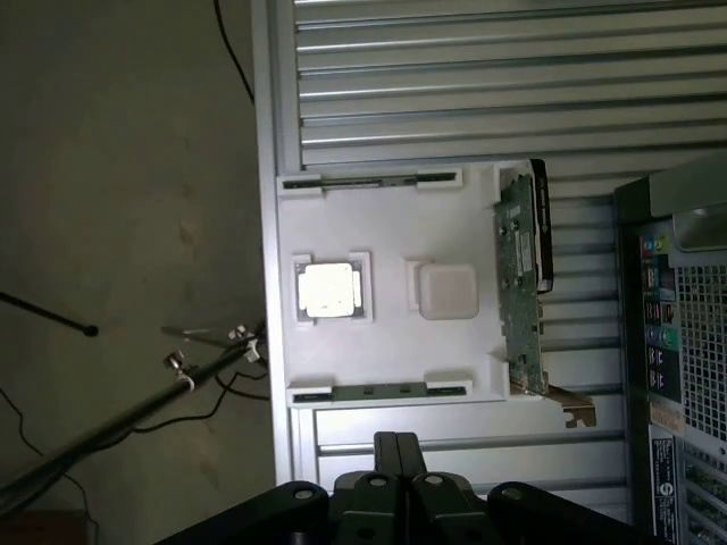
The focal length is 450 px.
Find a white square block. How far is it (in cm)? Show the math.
Pixel: (446, 292)
Endpoints: (418, 291), (477, 291)
Size in pixels = 477 - 418 = 59 px
Physical size ≈ 3.0 cm
Depth = focal length * physical size / size in pixels = 450 * 3.0 / 59 = 22.9 cm
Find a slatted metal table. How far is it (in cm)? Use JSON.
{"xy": [454, 67], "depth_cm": 37.7}
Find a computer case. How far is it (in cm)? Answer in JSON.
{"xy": [682, 340], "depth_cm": 31.1}
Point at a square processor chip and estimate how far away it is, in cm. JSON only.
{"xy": [329, 291], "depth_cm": 35.8}
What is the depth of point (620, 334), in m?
0.371
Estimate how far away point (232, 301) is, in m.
1.255
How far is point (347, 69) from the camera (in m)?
0.380
